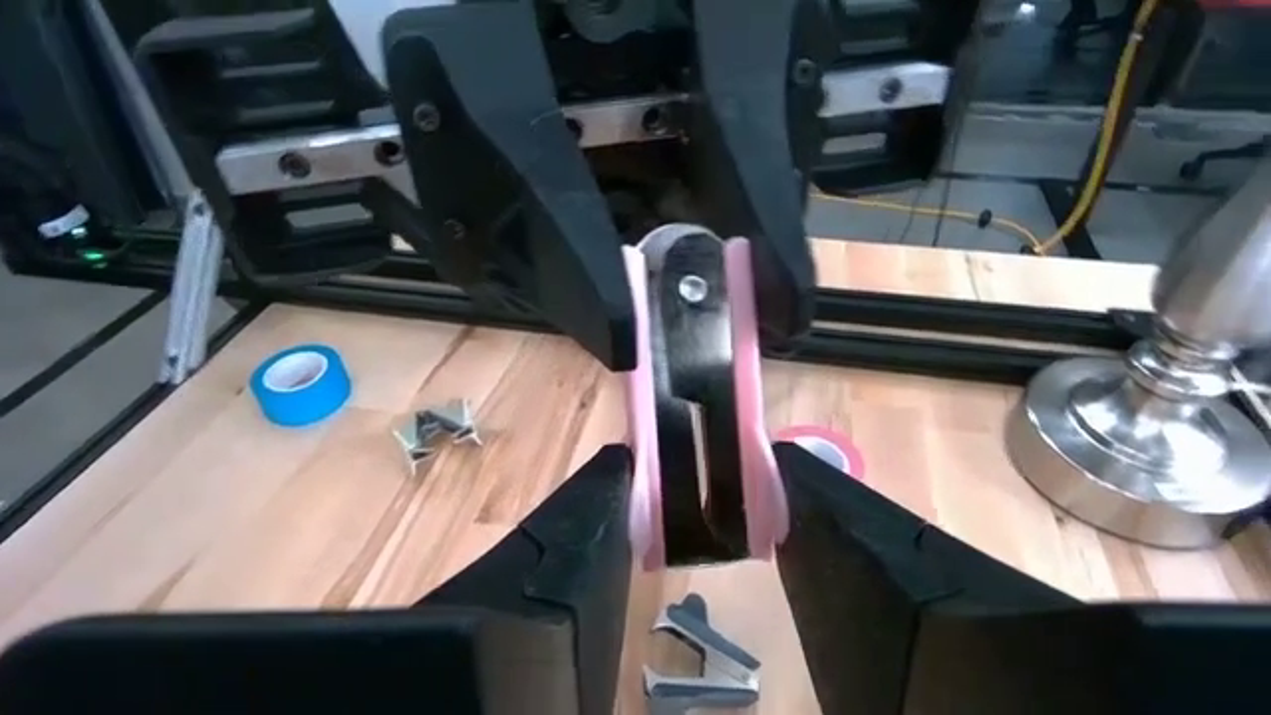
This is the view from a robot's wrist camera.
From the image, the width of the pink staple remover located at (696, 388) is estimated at 2 centimeters.
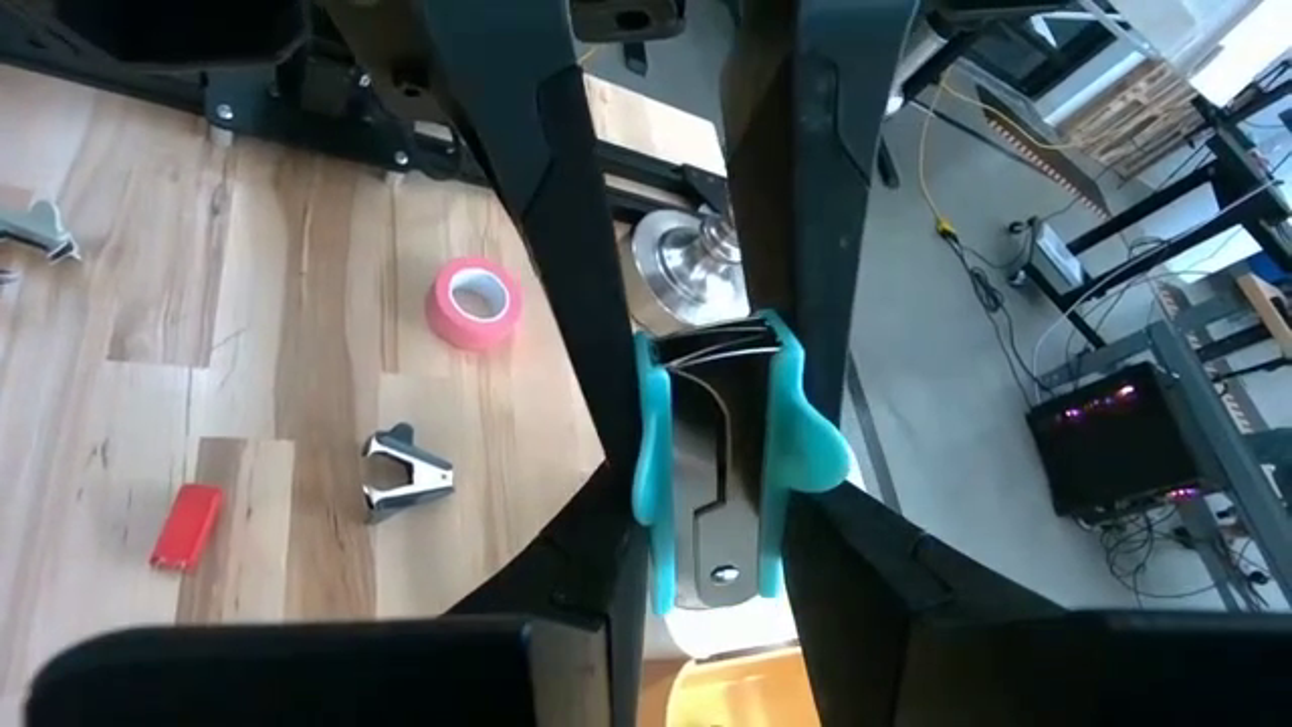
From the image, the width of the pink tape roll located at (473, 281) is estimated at 6 centimeters.
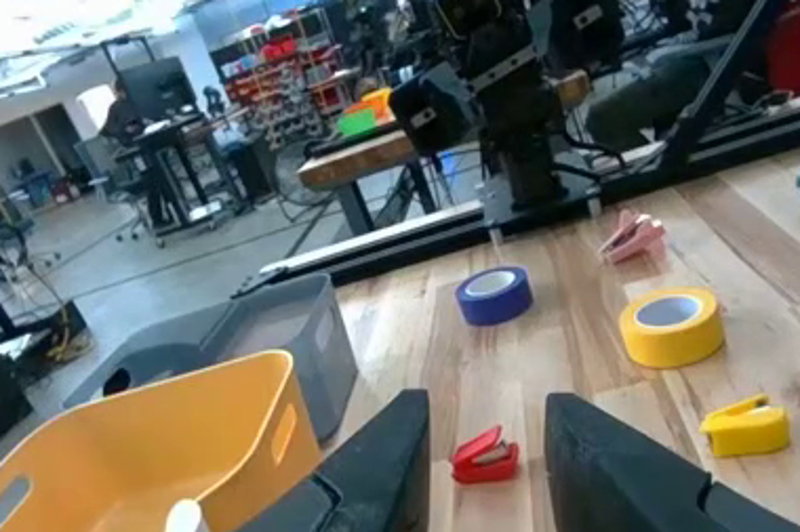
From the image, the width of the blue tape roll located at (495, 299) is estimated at 6 centimeters.
